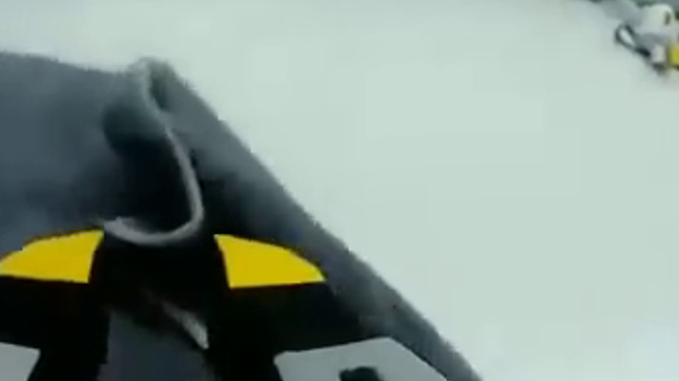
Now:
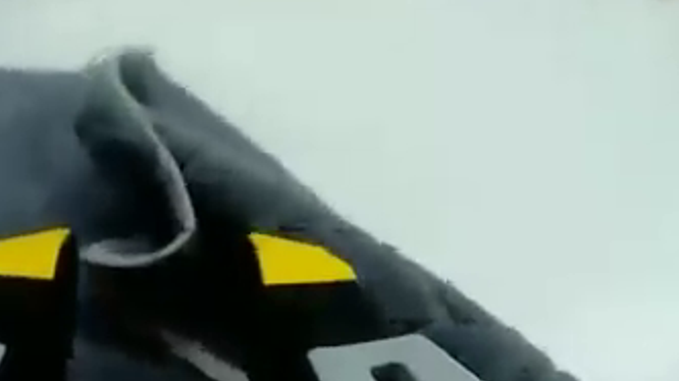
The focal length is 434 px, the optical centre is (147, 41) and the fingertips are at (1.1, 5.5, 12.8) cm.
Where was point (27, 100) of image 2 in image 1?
[58, 89]
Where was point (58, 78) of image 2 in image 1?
[89, 73]
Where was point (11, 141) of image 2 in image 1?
[41, 123]
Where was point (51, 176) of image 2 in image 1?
[77, 158]
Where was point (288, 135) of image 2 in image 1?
[292, 156]
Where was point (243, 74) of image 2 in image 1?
[261, 97]
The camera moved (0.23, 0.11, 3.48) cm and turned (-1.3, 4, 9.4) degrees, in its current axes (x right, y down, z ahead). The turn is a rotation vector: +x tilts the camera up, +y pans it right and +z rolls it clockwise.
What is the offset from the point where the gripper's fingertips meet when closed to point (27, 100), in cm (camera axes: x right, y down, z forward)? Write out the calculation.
Match in image 1: (58, 89)
Lens distortion: too large to triangulate
Estimated depth ≈ 34.8 cm
Right of the camera ≈ -9.9 cm
Down from the camera ≈ 4.9 cm
Offset = (right, down, depth) - fingertips = (-9.9, 4.9, 34.8) - (1.1, 5.5, 12.8) = (-11.0, -0.6, 22.0) cm
Between the fingers? no
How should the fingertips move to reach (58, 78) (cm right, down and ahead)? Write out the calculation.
Match in image 1: (89, 73)
Lens distortion: small
With the camera's turn undone = (89, 73) rotated by (1.3, -4, -9.4) degrees = (63, 75)
Disparity in x = 63 - 58 = 5 px, too small to triangulate
Estimated depth ≈ 38.0 cm
Right of the camera ≈ -8.0 cm
Down from the camera ≈ 3.3 cm
Offset = (right, down, depth) - fingertips = (-8.0, 3.3, 38.0) - (1.1, 5.5, 12.8) = (-9.1, -2.2, 25.2) cm
Between the fingers? no
